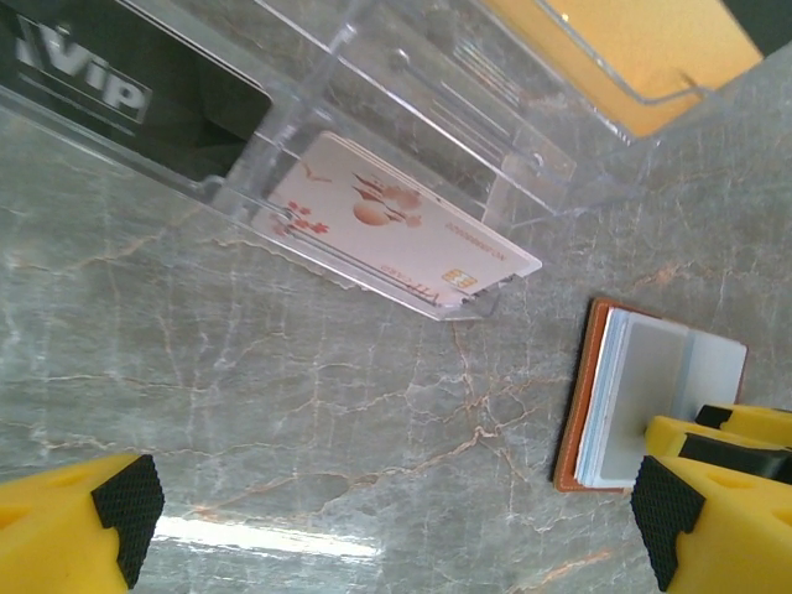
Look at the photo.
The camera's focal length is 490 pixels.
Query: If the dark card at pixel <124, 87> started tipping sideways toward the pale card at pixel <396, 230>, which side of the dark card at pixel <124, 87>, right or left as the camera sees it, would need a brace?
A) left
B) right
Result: B
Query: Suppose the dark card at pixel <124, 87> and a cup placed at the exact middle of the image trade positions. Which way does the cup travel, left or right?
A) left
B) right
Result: A
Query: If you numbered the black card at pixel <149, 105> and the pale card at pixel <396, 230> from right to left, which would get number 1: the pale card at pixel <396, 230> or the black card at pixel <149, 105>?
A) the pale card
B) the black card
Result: A
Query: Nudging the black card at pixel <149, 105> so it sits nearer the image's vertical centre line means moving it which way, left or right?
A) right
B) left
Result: A
